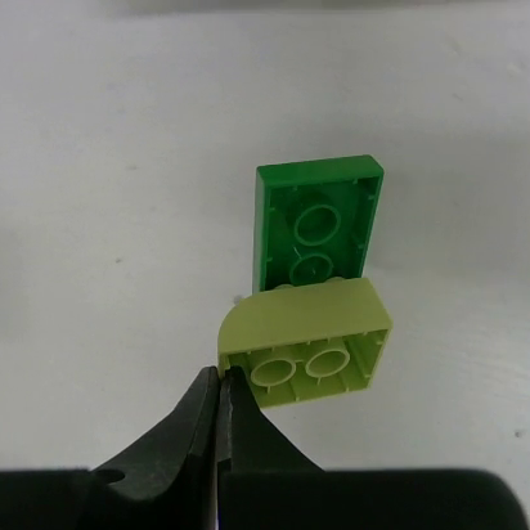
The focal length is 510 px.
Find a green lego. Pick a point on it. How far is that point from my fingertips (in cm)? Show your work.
Where the fingertips would meet: at (223, 378), depth ≈ 14.9 cm
Green lego: at (314, 205), depth ≈ 12.9 cm
Forward = object depth - fingertip depth = 12.9 - 14.9 = -2.0 cm
Right of the fingertips ≈ 2.4 cm
Down from the fingertips ≈ -4.6 cm
Total distance = sqrt(forward^2 + right^2 + down^2) = sqrt((-2.0)^2 + 2.4^2 + (-4.6)^2) = 5.6 cm
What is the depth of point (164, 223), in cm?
23.2
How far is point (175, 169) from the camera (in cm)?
21.8
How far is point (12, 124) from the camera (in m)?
0.257
